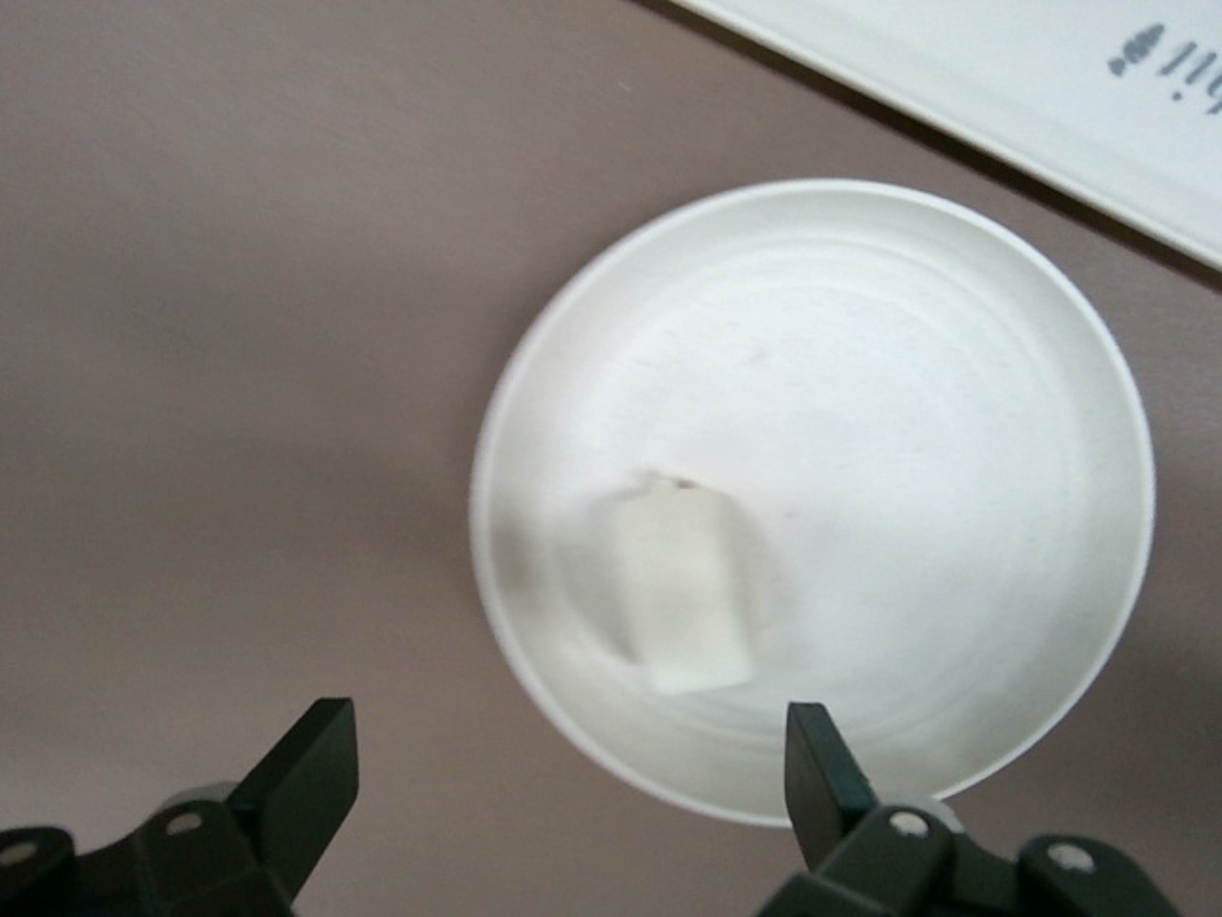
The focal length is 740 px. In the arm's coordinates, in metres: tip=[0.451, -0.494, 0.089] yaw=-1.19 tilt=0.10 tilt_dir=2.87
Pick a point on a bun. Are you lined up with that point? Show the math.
Bun: at (678, 595)
Where the gripper would land: (600, 613)
Offset right in the image ≈ 0.026 m
Offset up in the image ≈ 0.006 m
Image right, in the arm's axes = (cos(yaw), sin(yaw)) = (cos(-1.19), sin(-1.19)) = (0.372, -0.928)
Image up, in the arm's axes = (-sin(yaw), cos(yaw)) = (0.928, 0.372)
Move = offset right * image right + offset up * image up = 0.026 * (0.372, -0.928) + 0.006 * (0.928, 0.372) = (0.015, -0.022) m
New position = tip + move = (0.451, -0.494) + (0.015, -0.022) = (0.466, -0.516) m
Length of the move = sqrt(0.015^2 + (-0.022)^2) = 0.027 m
Lined up (within 0.02 m)? 0.027 >= 0.02, so no
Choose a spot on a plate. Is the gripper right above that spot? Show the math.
Plate: at (919, 480)
Where the gripper would land: (600, 613)
Offset right in the image ≈ 0.103 m
Offset up in the image ≈ 0.043 m
Image right, in the arm's axes = (cos(yaw), sin(yaw)) = (cos(-1.19), sin(-1.19)) = (0.372, -0.928)
Image up, in the arm's axes = (-sin(yaw), cos(yaw)) = (0.928, 0.372)
Move = offset right * image right + offset up * image up = 0.103 * (0.372, -0.928) + 0.043 * (0.928, 0.372) = (0.078, -0.080) m
New position = tip + move = (0.451, -0.494) + (0.078, -0.080) = (0.529, -0.574) m
Length of the move = sqrt(0.078^2 + (-0.080)^2) = 0.112 m
Lined up (within 0.02 m)? 0.112 >= 0.02, so no
